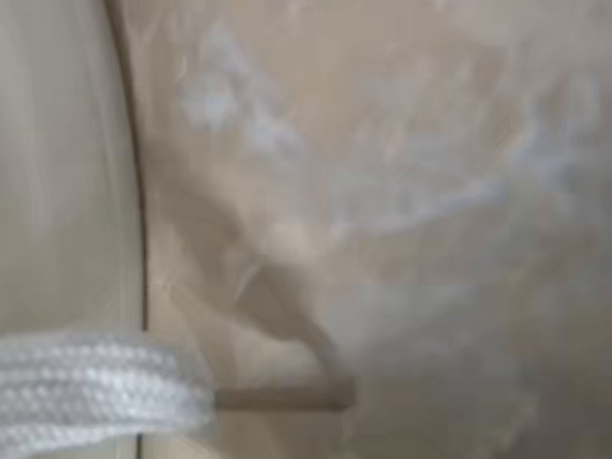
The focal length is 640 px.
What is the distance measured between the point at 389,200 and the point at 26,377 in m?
0.051

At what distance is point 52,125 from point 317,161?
38 millimetres

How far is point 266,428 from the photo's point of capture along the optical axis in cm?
9.9

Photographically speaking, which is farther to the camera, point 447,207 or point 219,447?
point 219,447

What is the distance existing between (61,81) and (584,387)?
0.241 feet

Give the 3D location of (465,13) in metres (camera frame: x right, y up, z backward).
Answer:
(0.015, 0.020, -0.074)

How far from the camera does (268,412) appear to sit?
0.321ft

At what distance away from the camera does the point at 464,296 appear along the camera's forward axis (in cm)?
7.9

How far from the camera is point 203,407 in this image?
0.096m

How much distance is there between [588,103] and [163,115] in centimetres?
5.5

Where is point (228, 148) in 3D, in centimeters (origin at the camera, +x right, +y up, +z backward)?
(-1.2, 1.1, -9.3)

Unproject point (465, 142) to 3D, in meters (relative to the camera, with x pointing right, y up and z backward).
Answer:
(0.015, 0.008, -0.076)

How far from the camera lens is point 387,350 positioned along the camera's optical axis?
0.086 metres

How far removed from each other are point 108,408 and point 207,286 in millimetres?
24

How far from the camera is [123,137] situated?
0.100 m

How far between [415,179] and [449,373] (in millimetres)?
21

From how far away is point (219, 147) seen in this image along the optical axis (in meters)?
0.094

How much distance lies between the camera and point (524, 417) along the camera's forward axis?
0.078 meters

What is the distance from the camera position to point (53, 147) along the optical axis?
0.089 metres
